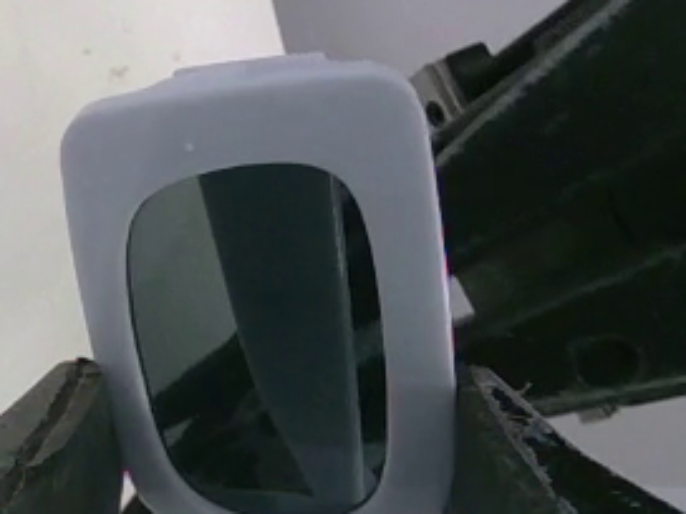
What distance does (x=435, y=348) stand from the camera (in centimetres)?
13.7

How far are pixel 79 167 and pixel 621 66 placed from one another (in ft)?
0.250

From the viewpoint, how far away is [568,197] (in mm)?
165

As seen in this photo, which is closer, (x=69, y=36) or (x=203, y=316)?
(x=203, y=316)

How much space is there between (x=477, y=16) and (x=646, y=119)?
550 millimetres

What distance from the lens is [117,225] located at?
13.5 cm

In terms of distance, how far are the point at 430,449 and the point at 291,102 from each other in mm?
48

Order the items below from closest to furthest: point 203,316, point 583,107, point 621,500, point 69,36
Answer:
point 621,500, point 203,316, point 583,107, point 69,36

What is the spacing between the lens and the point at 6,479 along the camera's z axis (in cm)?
9.7

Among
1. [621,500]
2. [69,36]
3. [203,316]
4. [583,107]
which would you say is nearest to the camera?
[621,500]

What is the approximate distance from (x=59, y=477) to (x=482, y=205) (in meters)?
0.090

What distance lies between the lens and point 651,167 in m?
0.157

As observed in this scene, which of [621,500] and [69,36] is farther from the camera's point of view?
[69,36]

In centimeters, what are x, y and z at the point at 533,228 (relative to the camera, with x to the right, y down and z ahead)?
(3.0, -0.4, 16.9)

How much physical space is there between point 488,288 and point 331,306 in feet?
0.159

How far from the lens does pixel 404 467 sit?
0.143 meters

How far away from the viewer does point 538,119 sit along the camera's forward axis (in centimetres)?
16.2

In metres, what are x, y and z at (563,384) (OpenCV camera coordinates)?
(0.034, 0.020, 0.167)

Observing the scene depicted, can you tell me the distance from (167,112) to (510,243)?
65 millimetres

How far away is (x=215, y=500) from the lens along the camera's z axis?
0.146 m

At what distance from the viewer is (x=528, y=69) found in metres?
0.169

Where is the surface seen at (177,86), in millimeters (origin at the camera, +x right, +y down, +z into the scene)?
(-20, -21, 134)

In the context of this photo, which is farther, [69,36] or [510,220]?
[69,36]
